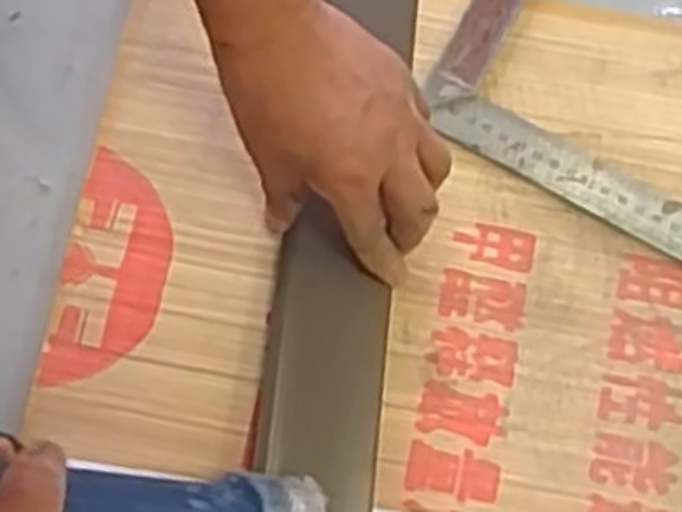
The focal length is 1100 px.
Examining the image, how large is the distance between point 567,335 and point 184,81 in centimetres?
24.4

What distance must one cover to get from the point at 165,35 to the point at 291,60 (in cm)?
14.7

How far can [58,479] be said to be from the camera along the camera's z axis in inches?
17.09

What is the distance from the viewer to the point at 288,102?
0.48 m

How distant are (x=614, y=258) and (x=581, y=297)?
0.03m

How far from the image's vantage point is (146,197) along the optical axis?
0.58m

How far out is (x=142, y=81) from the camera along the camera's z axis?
0.59 meters

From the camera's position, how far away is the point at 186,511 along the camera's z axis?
1.511 ft

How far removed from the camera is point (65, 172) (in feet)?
1.93

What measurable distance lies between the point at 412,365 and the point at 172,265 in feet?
0.44

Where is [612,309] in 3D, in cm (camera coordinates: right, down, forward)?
(14.1, 2.7, 59.0)

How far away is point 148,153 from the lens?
0.58 m

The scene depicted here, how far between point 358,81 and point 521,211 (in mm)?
143

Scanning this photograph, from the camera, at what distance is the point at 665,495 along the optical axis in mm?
576

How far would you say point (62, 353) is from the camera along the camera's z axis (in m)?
0.56

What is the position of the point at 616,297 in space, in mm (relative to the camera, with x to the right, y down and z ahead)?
(144, 21, 591)

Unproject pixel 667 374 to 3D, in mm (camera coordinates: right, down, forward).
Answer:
(167, 60, 587)
